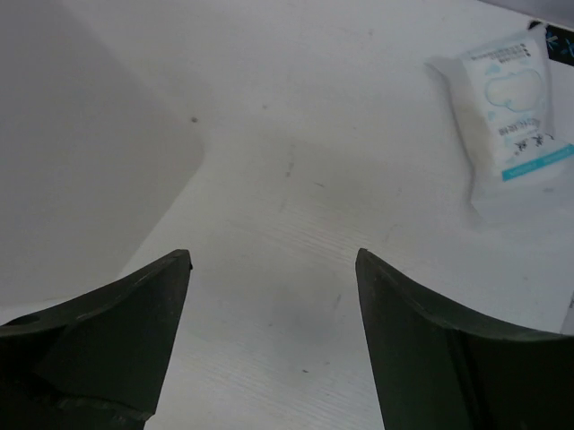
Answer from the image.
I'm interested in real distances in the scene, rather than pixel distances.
From the spot at pixel [114, 337] to the spot at pixel [394, 71] it is 348 mm.
The range from the camera to the spot at pixel [114, 337] is 86 mm.
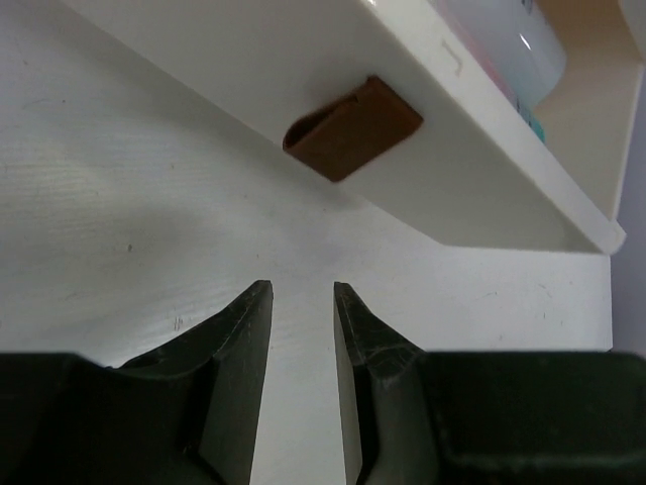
From the spot at pixel [261, 224] to the spot at pixel [598, 180] it is 164 mm.
The range from the camera to the spot at pixel [291, 340] is 244 mm.
